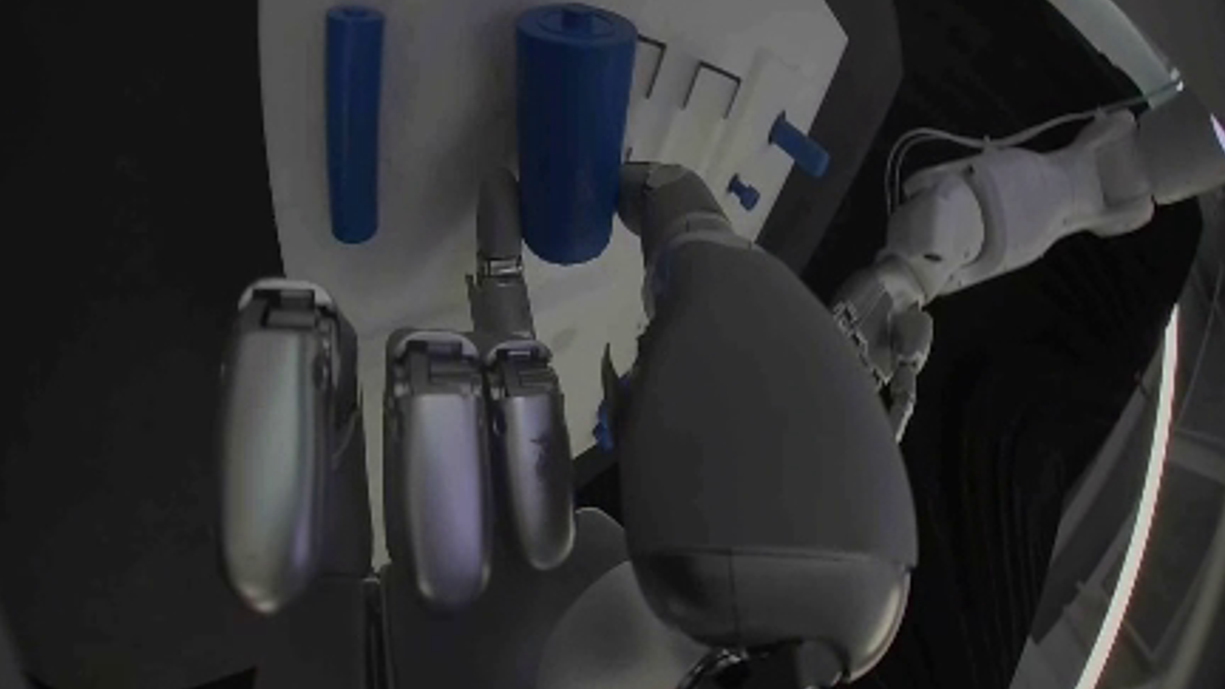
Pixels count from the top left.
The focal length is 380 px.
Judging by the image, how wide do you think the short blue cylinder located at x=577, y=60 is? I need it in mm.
Somewhere near 29mm.
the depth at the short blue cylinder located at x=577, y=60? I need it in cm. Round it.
9cm, roughly.
